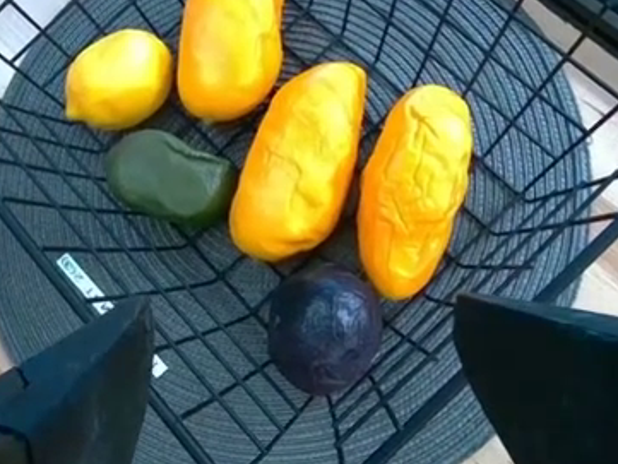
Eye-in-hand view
green avocado position in the image ... (168, 178)
